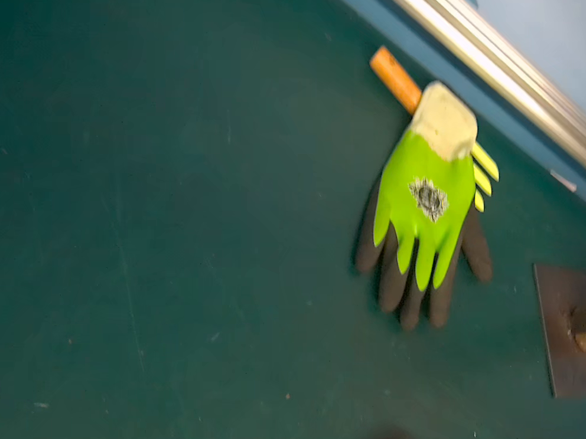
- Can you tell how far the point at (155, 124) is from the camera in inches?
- Approximately 13 inches.
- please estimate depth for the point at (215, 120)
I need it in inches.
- 14 inches.
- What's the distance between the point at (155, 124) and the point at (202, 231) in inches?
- Approximately 3 inches.
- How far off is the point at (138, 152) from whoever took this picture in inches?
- I'd say 13 inches.
